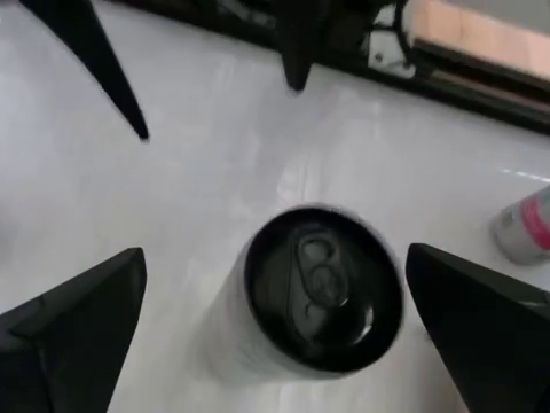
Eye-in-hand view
Q1. If the white can located at 279,303 were put where the silver can located at 549,228 is and the silver can located at 549,228 where the white can located at 279,303 is, would the silver can located at 549,228 be moving away from the camera?
A1. no

Q2. Looking at this photo, which side of the white can located at 279,303 holds the silver can located at 549,228, left or right?
A2. right

Q3. To back off from the silver can located at 549,228, should the gripper head left or right in the camera's view?
A3. left

Q4. Turn the image a quarter turn counterclockwise. Which of the white can located at 279,303 or the silver can located at 549,228 would then be further right?
A4. the white can

